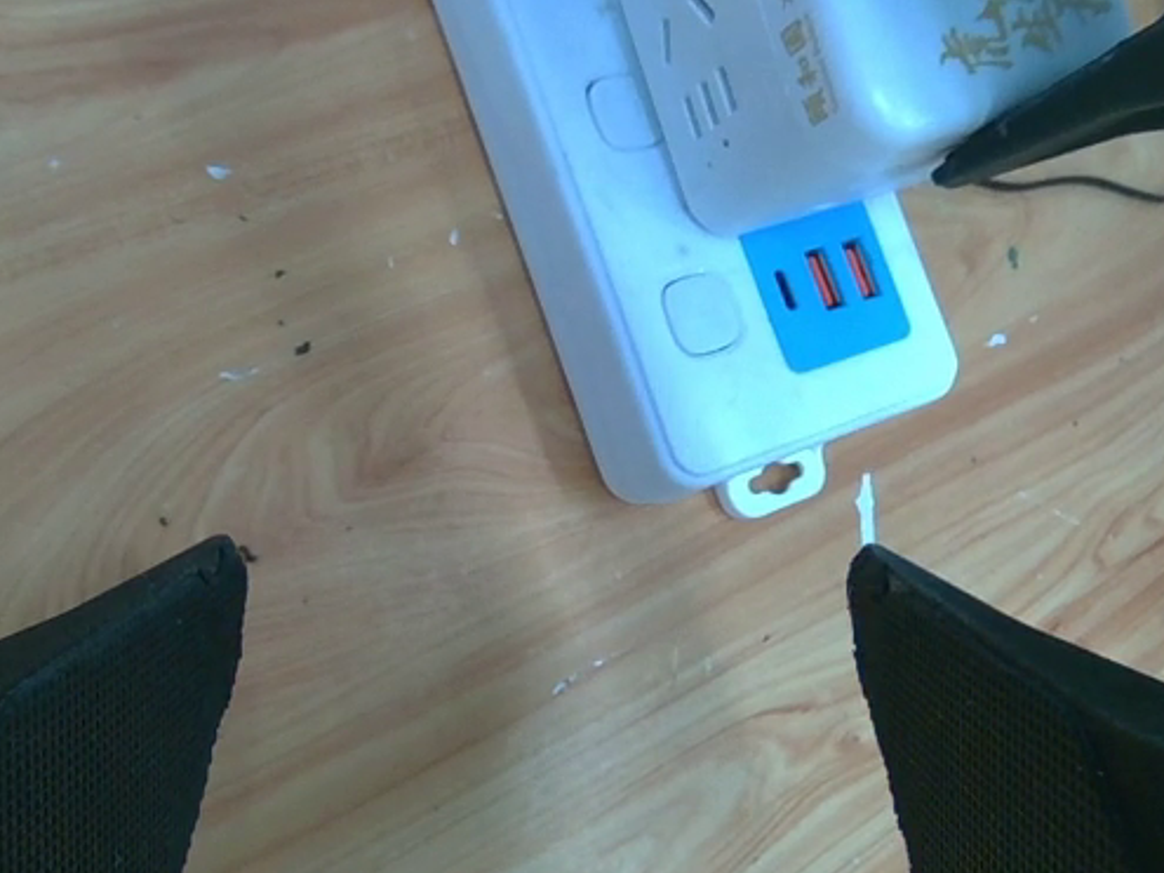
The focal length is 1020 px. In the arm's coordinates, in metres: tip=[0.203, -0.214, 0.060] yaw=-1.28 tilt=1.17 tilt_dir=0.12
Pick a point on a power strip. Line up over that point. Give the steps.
Power strip: pixel (751, 344)
Spot straight below the gripper: (443, 598)
Offset right in the picture ≈ 0.050 m
Offset up in the picture ≈ 0.049 m
Picture right, in the arm's axes = (cos(yaw), sin(yaw)) = (cos(-1.28), sin(-1.28)) = (0.287, -0.958)
Picture up, in the arm's axes = (-sin(yaw), cos(yaw)) = (0.958, 0.287)
Move = offset right × picture right + offset up × picture up = 0.050 × (0.287, -0.958) + 0.049 × (0.958, 0.287) = (0.061, -0.034) m
Target = tip + move = (0.203, -0.214) + (0.061, -0.034) = (0.264, -0.248) m
Distance to move = √(0.061² + (-0.034)²) = 0.070 m
Lined up already (within 0.02 m)? 0.070 ≥ 0.02, so no
